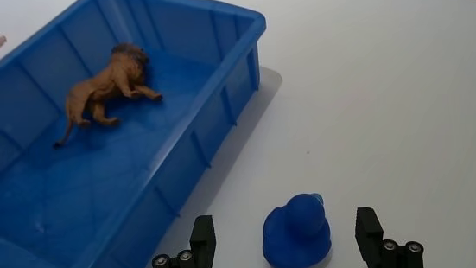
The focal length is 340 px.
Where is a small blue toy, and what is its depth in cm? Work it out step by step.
Location: (296, 228)
Edge pixels: (264, 241), (328, 225)
Size in the image = sqrt((328 - 264)**2 + (241 - 225)**2) = 66 px
Actual size ~ 4.3 cm
Distance = focal length * actual size / size in the image = 340 * 4.3 / 66 = 22.2 cm
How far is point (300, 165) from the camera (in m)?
0.284
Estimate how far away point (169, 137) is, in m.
0.219
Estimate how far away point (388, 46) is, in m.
0.368
